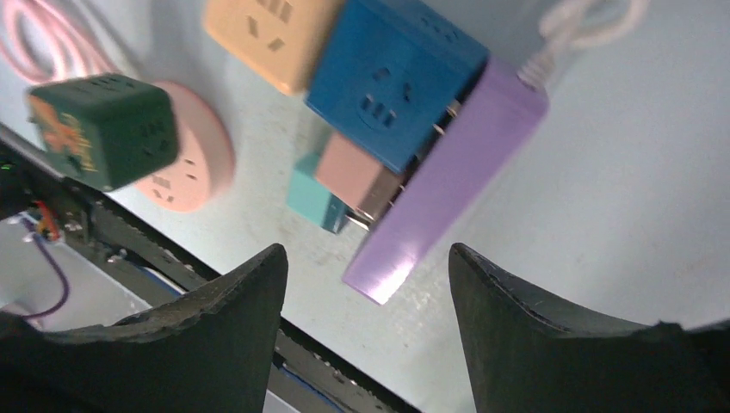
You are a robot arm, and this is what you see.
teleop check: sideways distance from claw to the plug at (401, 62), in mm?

15 mm right

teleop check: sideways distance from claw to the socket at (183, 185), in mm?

144 mm left

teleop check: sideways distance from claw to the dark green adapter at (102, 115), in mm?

150 mm left

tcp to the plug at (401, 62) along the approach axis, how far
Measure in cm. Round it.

6 cm

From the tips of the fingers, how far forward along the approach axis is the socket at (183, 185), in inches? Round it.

5 in

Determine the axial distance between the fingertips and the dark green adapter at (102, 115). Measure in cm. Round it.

9 cm

